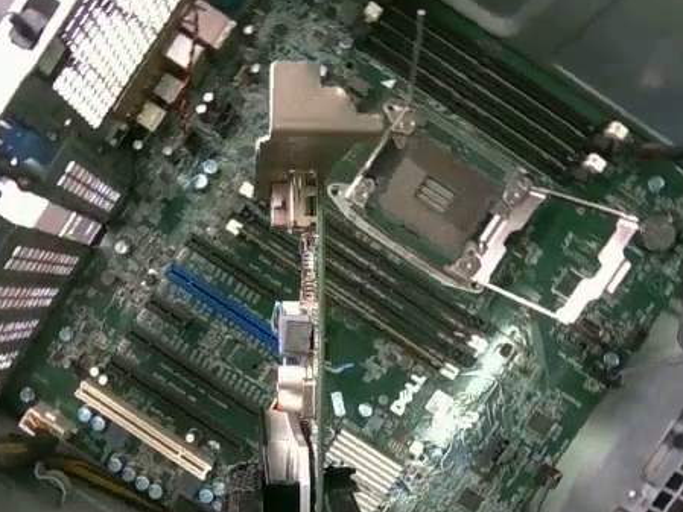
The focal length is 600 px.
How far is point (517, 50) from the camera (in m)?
0.330
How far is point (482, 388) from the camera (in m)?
0.337
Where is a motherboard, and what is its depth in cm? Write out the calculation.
Pixel: (460, 391)
Endpoints: (154, 500), (461, 18)
Size in the image = √((461 − 154)² + (500 − 18)²) = 571 px
True size ≈ 31.9 cm
Distance = focal length × true size / size in the image = 600 × 31.9 / 571 = 33.5 cm
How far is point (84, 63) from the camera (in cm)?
24.8
